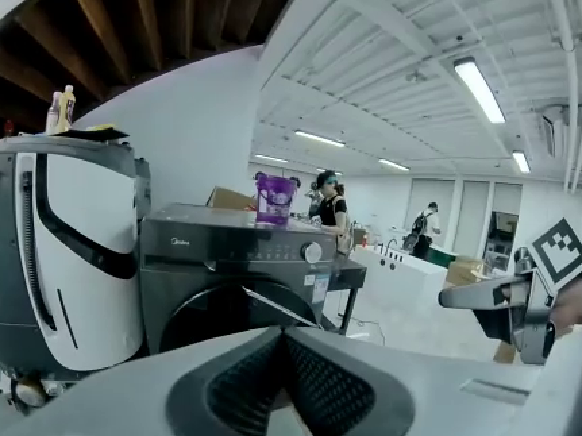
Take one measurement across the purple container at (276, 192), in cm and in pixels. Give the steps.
True size ≈ 12.5 cm
Edges: (258, 197), (290, 202)
Size in pixels = √((290 - 258)² + (202 - 197)²) = 32 px
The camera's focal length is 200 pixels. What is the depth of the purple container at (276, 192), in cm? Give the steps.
Distance = focal length × true size / size in pixels = 200 × 12.5 / 32 = 78.1 cm
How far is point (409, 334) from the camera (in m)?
1.912
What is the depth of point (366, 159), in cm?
530.1
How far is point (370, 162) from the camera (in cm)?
537.0
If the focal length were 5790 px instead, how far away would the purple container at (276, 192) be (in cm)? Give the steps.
Distance = focal length × true size / size in pixels = 5790 × 12.5 / 32 = 2261.7 cm
